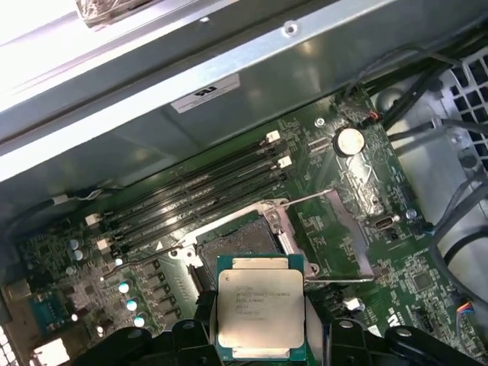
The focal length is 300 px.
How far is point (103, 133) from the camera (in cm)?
9.0
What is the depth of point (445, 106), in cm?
24.9
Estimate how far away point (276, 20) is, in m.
0.089
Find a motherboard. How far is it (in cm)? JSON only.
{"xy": [313, 184], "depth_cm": 23.6}
